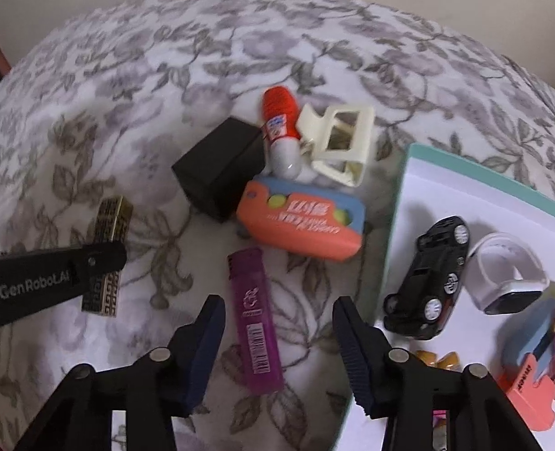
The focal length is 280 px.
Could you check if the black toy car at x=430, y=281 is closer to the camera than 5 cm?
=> No
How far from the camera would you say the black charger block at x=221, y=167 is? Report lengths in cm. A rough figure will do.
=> 14 cm
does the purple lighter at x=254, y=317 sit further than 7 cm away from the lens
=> Yes
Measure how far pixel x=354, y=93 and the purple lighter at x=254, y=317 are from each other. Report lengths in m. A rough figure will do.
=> 0.19 m
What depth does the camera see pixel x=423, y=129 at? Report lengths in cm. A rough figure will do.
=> 19 cm
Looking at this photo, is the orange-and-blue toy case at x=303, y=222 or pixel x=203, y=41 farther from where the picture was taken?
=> Pixel x=203, y=41
